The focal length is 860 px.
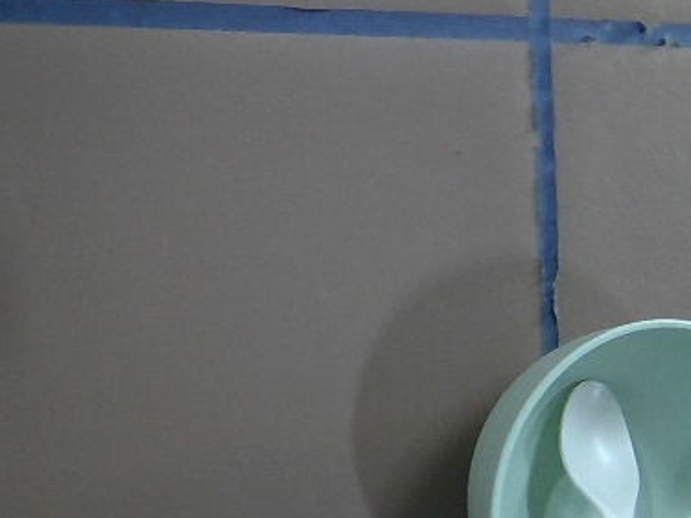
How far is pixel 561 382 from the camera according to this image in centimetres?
34.1

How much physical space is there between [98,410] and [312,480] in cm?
8.4

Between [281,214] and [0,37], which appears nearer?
[0,37]

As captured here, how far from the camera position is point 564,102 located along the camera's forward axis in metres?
0.36

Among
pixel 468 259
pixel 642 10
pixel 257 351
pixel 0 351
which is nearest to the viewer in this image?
pixel 0 351

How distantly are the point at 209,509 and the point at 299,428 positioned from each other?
4.4 centimetres

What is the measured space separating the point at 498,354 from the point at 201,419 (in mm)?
121

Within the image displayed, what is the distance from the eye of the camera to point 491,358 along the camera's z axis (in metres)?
0.34

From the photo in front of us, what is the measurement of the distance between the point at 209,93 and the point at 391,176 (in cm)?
7.6

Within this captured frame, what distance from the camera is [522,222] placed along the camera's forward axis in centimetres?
35.0

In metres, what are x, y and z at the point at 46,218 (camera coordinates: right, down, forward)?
(-0.102, -0.014, 0.290)

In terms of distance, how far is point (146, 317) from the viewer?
300 millimetres

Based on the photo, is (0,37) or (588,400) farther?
(588,400)

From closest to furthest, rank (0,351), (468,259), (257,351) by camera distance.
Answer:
(0,351) < (257,351) < (468,259)

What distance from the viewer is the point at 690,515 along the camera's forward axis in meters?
0.35

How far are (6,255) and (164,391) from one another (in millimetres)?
72

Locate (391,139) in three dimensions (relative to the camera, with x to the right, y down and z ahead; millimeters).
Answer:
(17, -46, 333)

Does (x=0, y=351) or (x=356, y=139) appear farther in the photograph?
(x=356, y=139)

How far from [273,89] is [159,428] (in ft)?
0.43

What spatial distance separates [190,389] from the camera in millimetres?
305

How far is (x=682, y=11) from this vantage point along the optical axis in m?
0.38

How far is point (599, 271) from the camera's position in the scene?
36.2 centimetres

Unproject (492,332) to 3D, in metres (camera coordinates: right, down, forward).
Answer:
(0.059, 0.030, 0.345)
